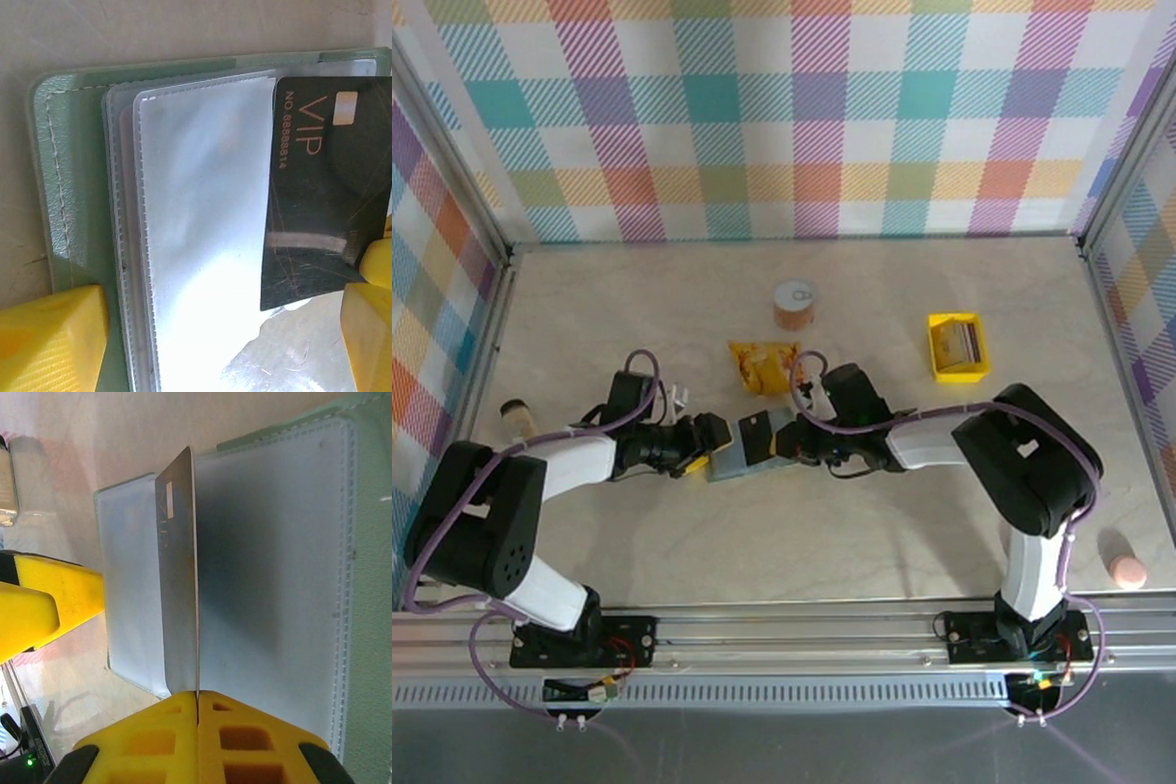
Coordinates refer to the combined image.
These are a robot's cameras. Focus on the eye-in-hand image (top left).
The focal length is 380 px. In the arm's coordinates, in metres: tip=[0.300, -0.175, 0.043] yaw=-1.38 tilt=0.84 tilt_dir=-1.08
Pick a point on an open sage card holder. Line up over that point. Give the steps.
Open sage card holder: pixel (62, 180)
Where the gripper would land: (187, 285)
Gap right in the picture ≈ -0.026 m
Gap up in the picture ≈ 0.033 m
Picture right, in the arm's axes = (cos(yaw), sin(yaw)) = (cos(-1.38), sin(-1.38)) = (0.190, -0.982)
Picture up, in the arm's axes = (-sin(yaw), cos(yaw)) = (0.982, 0.190)
Move = gap right × picture right + gap up × picture up = -0.026 × (0.190, -0.982) + 0.033 × (0.982, 0.190) = (0.027, 0.032) m
Target = tip + move = (0.300, -0.175) + (0.027, 0.032) = (0.327, -0.143) m
Distance to move = √(0.027² + 0.032²) = 0.042 m
Lined up before moving (within 0.02 m)? 0.042 ≥ 0.02, so no
